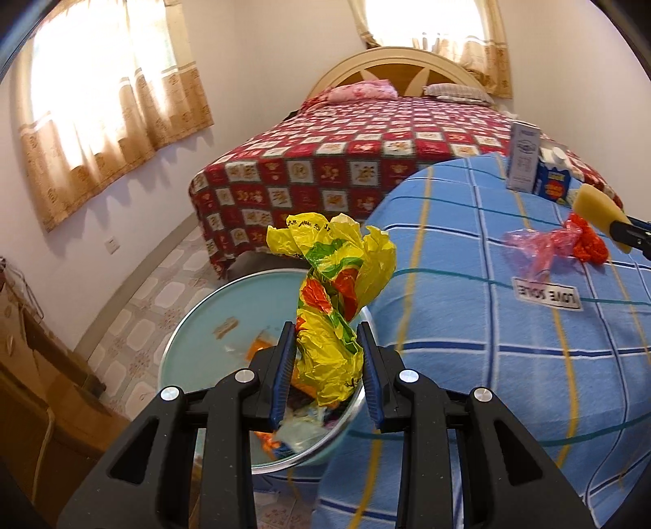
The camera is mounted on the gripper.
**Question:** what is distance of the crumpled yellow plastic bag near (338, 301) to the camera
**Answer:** 12.1 cm

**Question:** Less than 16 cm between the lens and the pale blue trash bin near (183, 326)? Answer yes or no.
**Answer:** no

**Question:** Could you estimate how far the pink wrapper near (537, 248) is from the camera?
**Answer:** 19.1 cm

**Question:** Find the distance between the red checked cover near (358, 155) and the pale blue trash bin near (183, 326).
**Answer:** 60.8 cm

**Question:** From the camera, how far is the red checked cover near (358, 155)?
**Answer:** 64.9 cm

